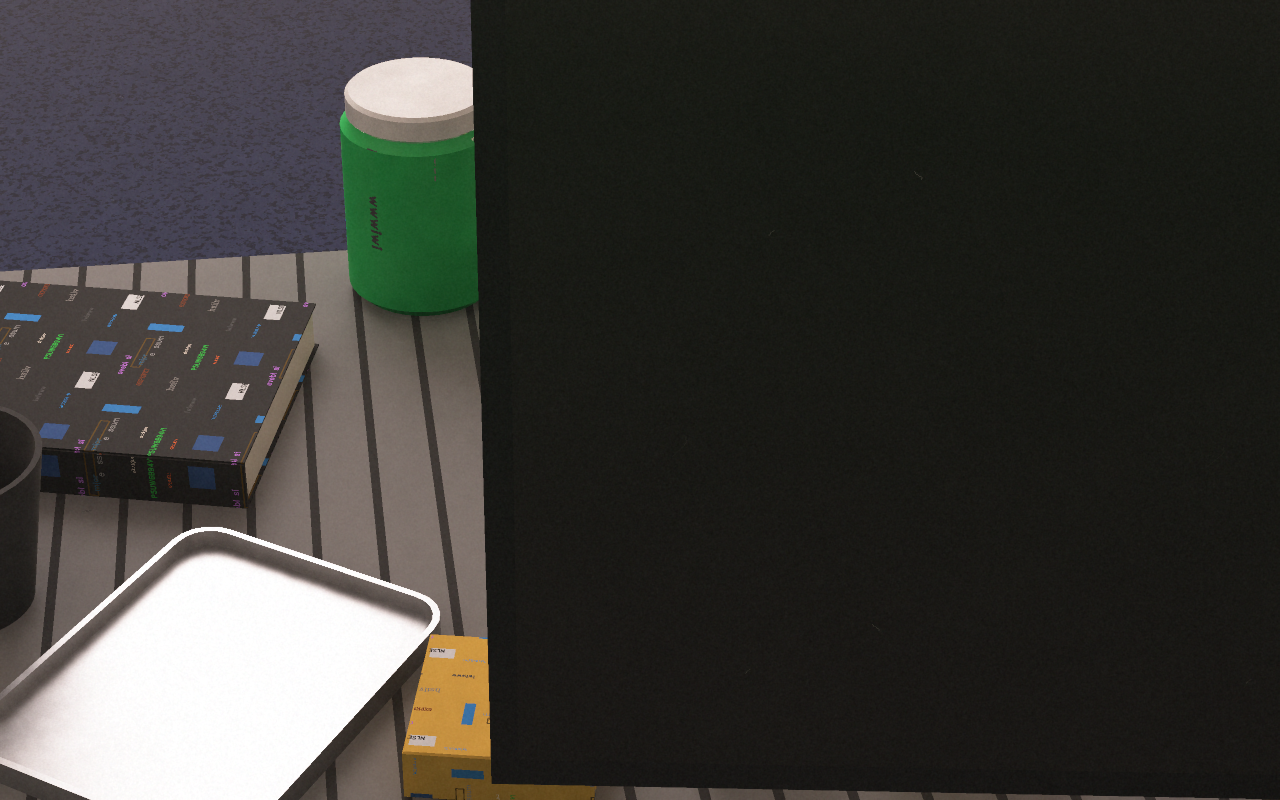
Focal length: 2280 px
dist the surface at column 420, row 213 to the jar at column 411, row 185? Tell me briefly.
Roughly 1.7 centimetres in a straight line.
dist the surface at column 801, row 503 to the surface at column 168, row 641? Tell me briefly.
Roughly 43.3 centimetres in a straight line.
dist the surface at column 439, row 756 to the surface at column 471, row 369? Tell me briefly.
Roughly 33.0 centimetres in a straight line.
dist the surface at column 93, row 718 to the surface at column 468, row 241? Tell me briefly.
Roughly 37.2 centimetres in a straight line.
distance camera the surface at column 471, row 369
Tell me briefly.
Estimated at 121.4 centimetres.
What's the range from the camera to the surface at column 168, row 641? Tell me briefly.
Roughly 101.7 centimetres from the viewpoint.
